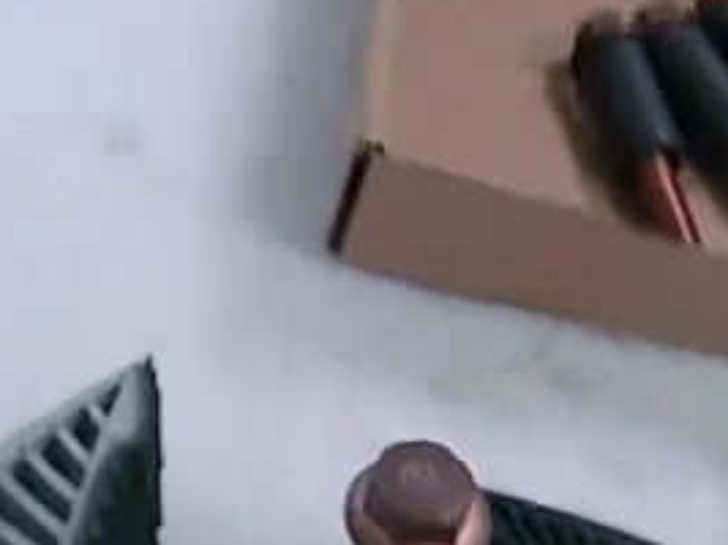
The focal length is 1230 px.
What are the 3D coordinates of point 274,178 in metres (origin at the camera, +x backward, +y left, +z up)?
(-0.289, 0.021, 0.022)

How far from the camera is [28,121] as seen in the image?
0.283 meters

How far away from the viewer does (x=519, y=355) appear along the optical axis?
28.0 centimetres

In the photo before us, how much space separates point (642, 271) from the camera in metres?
0.273

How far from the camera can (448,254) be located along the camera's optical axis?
0.903 ft

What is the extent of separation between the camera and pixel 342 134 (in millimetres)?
299

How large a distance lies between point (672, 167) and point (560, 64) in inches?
1.62

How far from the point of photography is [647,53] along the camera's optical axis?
0.323m

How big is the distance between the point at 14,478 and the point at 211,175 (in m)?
0.183

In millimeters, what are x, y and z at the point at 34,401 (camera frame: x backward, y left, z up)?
(-249, 67, -27)

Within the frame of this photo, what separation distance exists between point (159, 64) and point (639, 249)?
122 mm

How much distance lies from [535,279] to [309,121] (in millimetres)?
67

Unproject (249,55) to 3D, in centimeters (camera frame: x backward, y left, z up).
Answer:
(-30.7, 2.9, 5.5)

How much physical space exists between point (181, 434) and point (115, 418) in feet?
0.440

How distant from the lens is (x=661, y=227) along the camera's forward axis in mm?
302

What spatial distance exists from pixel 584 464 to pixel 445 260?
51 mm

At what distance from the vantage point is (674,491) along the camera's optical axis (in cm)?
27.2

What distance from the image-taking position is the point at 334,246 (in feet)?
0.930
